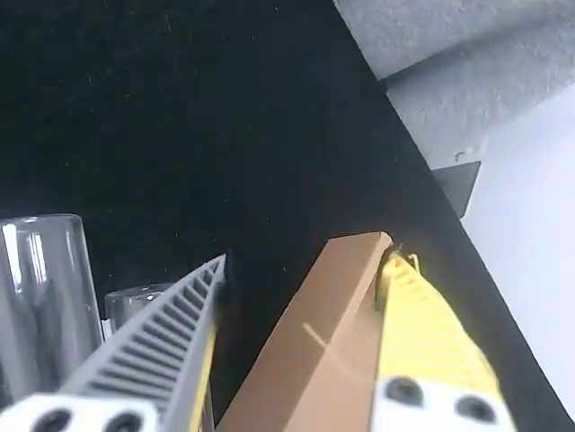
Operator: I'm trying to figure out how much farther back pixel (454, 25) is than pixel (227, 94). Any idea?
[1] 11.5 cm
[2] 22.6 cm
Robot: 1
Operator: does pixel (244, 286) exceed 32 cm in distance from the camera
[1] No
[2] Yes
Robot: 1
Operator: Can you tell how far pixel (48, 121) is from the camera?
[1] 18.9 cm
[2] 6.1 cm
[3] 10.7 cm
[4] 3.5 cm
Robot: 1
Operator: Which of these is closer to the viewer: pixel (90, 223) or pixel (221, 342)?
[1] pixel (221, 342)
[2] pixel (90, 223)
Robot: 2
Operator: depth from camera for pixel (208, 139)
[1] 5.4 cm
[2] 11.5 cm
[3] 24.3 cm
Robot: 3
